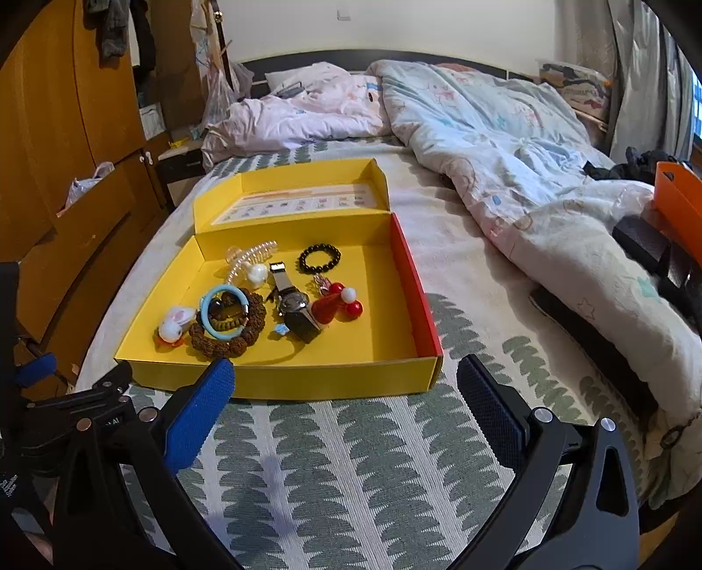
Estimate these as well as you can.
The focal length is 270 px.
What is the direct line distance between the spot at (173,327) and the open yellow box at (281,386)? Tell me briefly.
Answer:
Approximately 15.5 cm.
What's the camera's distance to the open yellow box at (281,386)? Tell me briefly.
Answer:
It's roughly 21.3 cm from the lens.
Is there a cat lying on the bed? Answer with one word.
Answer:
No
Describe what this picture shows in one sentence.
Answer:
An open gripper faces a yellow box of bracelets, a watch and other small accessories on a bed with a striped, leaf-like patterned cover, with rumpled bedding behind and a wooden wardrobe to the left.
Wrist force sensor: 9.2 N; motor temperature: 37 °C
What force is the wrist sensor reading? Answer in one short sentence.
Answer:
The wrist force sensor reads 9.2 N.
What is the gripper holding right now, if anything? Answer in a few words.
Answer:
Nothing, it's empty.
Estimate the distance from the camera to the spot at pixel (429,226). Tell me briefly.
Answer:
About 44.1 cm from the camera.
